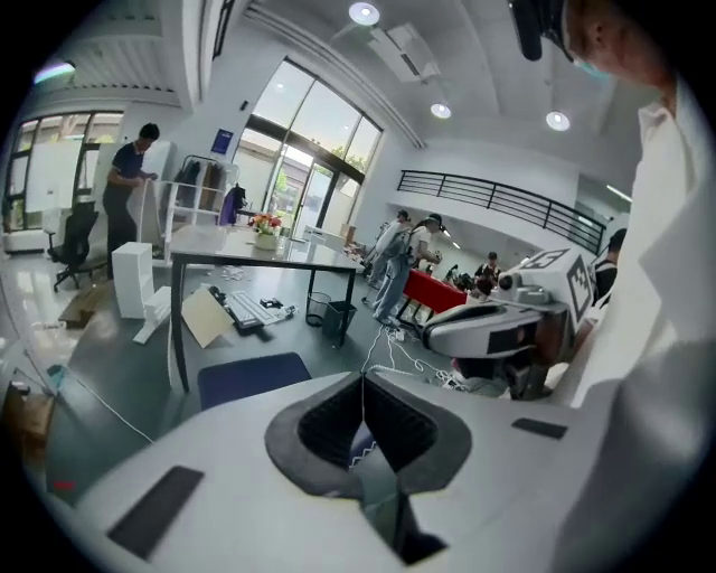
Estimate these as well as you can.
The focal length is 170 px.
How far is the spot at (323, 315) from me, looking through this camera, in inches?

65.9 inches

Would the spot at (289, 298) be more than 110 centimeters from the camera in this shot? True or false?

True

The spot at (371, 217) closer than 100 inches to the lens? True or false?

False

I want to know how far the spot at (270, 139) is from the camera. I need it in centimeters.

281.2 centimeters

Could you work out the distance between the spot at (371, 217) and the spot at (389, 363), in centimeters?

498.6 centimeters

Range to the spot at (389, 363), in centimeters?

147.8 centimeters

